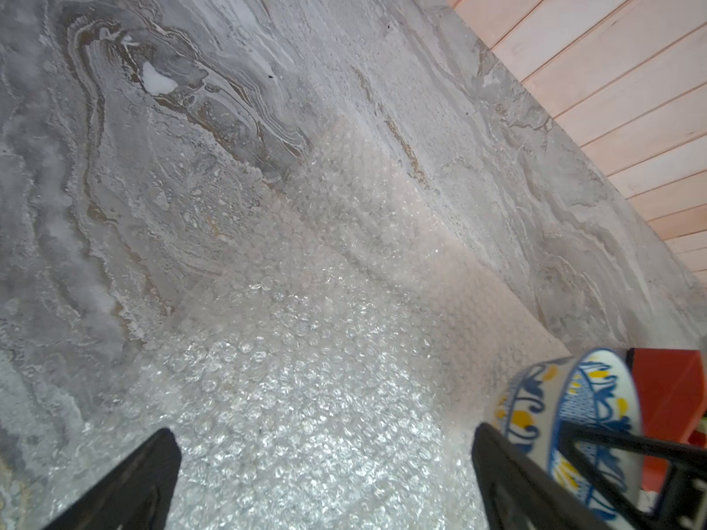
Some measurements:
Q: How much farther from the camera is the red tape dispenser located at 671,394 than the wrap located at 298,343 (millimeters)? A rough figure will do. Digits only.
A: 168
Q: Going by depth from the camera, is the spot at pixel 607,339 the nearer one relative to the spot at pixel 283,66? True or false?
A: false
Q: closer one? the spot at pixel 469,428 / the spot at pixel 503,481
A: spot at pixel 503,481
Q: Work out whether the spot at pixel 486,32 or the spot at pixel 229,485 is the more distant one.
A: spot at pixel 486,32
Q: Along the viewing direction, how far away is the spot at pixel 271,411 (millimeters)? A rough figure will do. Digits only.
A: 181
